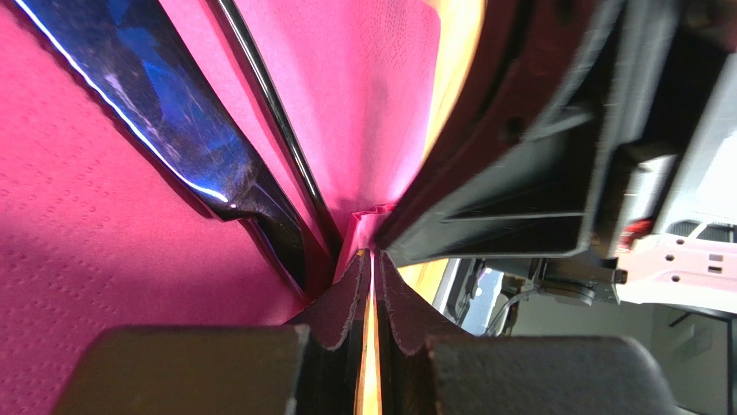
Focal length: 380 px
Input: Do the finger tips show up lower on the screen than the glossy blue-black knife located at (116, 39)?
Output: yes
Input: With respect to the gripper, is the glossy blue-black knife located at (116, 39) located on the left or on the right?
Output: left
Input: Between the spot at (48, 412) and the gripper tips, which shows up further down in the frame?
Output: the spot at (48, 412)
